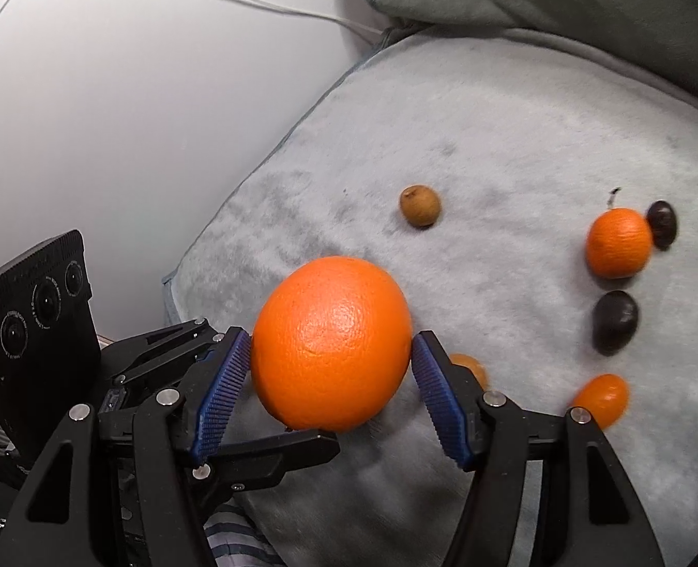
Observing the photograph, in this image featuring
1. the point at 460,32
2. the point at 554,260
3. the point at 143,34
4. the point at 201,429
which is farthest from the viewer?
the point at 460,32

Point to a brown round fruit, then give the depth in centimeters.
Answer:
[420,206], 18.4 centimeters

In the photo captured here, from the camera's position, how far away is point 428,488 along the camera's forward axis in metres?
0.13

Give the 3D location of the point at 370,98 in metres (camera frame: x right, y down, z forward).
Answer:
(0.024, -0.185, 0.283)

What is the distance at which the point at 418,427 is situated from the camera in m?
0.14

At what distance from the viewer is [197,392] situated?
77mm

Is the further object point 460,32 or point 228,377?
point 460,32

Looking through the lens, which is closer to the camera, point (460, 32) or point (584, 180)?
point (584, 180)

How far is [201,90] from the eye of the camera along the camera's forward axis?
26.2cm

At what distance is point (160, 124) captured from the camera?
0.26 meters

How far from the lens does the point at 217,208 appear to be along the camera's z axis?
1.155 ft

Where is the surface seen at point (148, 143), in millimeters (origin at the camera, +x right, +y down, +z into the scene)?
(-209, -143, 261)

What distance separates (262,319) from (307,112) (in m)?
0.31

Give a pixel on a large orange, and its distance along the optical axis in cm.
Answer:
(330, 340), 10.6 cm

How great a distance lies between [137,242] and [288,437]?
1.076 ft

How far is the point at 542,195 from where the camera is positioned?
6.23 inches

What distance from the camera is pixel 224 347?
0.10 metres

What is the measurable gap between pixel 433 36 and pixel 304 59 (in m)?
0.15

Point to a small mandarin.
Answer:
(619, 242)

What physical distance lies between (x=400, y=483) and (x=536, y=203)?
167mm
